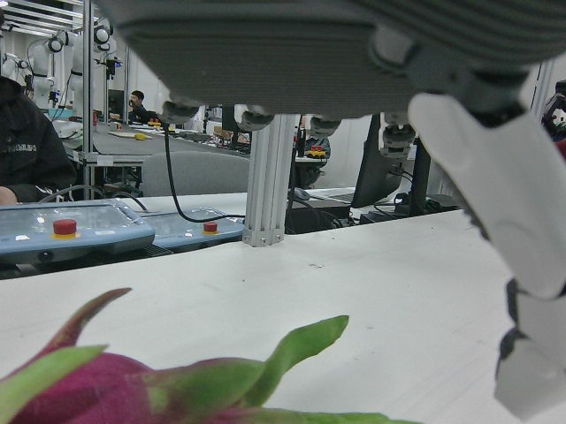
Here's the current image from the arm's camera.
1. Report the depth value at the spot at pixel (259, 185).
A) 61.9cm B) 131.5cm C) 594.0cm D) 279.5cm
A
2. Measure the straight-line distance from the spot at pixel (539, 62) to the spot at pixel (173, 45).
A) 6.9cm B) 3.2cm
A
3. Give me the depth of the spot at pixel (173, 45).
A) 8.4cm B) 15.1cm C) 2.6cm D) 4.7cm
A
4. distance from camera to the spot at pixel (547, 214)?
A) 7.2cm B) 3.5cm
A
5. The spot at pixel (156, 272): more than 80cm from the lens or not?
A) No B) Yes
A
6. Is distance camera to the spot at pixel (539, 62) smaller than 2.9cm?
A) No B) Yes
A
